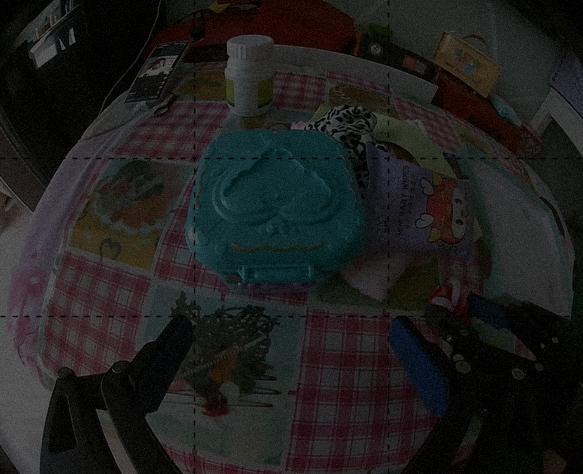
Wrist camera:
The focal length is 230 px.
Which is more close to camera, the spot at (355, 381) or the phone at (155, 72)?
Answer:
the spot at (355, 381)
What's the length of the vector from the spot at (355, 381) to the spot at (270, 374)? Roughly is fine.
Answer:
~59 millimetres
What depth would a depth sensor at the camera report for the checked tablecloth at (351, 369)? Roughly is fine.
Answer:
~140 millimetres
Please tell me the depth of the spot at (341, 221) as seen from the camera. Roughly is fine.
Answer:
~96 millimetres
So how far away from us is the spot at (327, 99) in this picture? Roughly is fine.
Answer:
~300 millimetres
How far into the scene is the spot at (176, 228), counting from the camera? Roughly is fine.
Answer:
~180 millimetres
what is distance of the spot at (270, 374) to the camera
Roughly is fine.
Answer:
~135 millimetres
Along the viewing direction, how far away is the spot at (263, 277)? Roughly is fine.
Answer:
~90 millimetres
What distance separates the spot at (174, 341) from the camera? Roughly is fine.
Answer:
~81 millimetres
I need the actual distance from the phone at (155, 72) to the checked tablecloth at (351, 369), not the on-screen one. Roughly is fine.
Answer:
~489 millimetres
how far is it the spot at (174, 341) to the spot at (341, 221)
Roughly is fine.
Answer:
~87 millimetres
